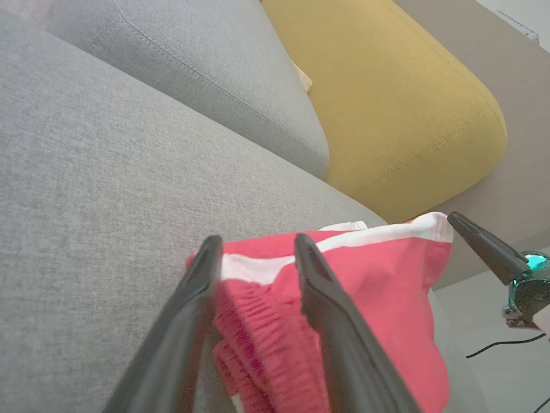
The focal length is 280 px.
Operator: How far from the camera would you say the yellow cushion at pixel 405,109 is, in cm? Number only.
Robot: 67.0
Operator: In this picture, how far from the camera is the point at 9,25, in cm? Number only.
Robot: 15.8
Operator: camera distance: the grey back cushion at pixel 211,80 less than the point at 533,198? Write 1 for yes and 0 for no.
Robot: 1
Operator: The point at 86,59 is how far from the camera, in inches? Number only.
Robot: 7.9
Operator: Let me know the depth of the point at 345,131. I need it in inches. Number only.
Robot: 30.0
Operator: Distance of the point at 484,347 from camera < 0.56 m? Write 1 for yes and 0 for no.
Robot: 0
